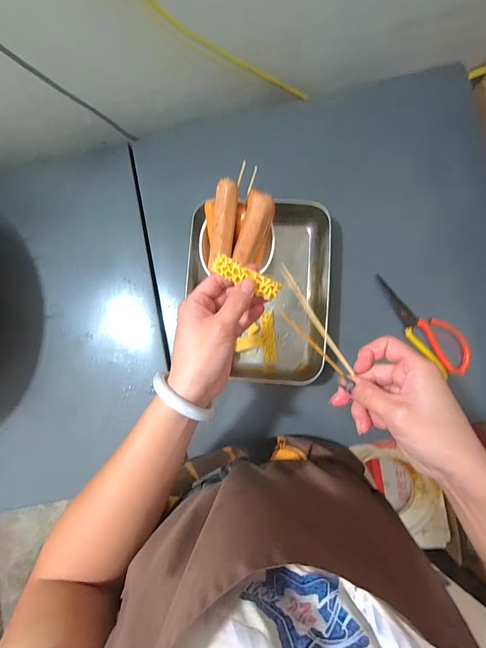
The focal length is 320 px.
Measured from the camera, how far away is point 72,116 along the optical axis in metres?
0.610

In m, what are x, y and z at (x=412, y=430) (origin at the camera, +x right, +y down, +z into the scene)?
(0.133, 0.084, 0.253)

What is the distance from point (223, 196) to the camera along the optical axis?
400 millimetres

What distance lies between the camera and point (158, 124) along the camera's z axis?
0.578 metres

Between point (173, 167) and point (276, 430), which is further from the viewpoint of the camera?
point (173, 167)

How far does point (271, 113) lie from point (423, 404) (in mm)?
564

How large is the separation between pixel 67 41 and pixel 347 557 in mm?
687

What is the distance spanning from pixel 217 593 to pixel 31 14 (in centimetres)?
66.0

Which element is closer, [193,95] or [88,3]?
[88,3]

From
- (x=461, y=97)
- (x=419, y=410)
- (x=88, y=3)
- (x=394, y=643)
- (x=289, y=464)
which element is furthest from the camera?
(x=461, y=97)

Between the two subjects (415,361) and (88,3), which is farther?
(88,3)

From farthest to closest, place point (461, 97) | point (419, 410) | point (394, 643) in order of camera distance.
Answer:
point (461, 97) → point (419, 410) → point (394, 643)

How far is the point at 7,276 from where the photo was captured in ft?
1.773

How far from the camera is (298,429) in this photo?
0.471 m

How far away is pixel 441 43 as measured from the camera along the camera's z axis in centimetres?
49.5

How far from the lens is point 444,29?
1.594ft

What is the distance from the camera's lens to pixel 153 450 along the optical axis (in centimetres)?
29.0

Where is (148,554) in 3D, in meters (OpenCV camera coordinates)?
(-0.072, 0.177, 0.246)

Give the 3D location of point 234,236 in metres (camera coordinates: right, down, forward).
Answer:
(-0.011, -0.116, 0.428)

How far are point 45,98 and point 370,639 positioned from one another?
2.691ft

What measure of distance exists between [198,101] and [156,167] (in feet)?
0.443

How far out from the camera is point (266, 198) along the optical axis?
392 millimetres

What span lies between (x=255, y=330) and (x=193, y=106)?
41.9 cm
